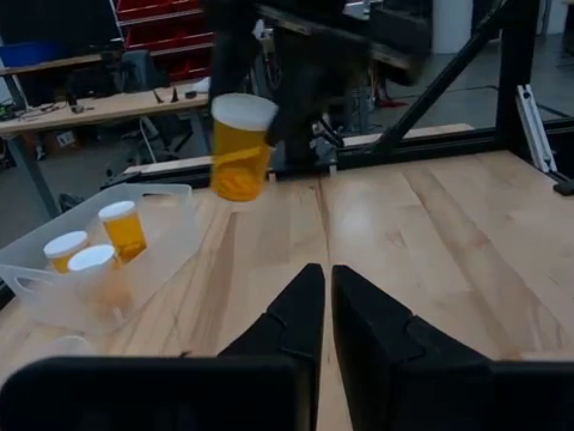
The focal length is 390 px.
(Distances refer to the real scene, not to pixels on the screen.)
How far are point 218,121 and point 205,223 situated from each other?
1.122 ft

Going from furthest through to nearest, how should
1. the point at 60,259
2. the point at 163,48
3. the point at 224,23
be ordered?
the point at 163,48, the point at 60,259, the point at 224,23

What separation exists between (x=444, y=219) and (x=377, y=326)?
0.459 meters

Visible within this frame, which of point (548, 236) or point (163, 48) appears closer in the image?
point (548, 236)

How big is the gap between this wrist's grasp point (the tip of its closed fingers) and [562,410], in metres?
0.075

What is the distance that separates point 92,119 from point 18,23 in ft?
11.055

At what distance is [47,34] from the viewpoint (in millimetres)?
4452

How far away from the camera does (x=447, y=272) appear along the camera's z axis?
394 mm

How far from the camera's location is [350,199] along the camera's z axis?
58.2 centimetres

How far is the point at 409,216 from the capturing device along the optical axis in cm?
51.1

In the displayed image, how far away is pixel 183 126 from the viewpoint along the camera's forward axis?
356.0 centimetres

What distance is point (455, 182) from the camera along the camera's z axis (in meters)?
0.581

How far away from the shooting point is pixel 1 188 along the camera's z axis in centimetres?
383.8

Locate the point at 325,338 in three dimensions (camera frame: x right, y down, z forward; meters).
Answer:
(0.034, 0.108, 0.338)

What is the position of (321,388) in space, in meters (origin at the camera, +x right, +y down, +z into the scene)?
(0.026, 0.132, 0.292)

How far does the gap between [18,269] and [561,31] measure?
632.1 cm

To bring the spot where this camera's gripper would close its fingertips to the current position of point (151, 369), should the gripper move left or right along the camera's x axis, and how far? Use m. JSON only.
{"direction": "left", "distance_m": 0.026}

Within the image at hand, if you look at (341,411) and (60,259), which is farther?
(60,259)

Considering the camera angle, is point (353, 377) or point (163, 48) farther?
point (163, 48)

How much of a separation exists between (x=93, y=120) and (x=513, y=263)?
2296 mm

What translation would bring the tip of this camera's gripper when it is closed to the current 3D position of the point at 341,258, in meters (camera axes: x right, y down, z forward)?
(0.050, 0.029, 0.339)

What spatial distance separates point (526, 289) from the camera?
35.6 centimetres

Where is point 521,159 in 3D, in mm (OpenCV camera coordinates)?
(386, -91, 621)

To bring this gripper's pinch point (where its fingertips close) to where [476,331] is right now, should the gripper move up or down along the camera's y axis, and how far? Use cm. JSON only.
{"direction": "down", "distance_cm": 7.8}

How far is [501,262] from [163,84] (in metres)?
3.578

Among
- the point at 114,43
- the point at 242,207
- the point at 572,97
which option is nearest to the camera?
the point at 242,207

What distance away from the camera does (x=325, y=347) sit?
12.93 inches
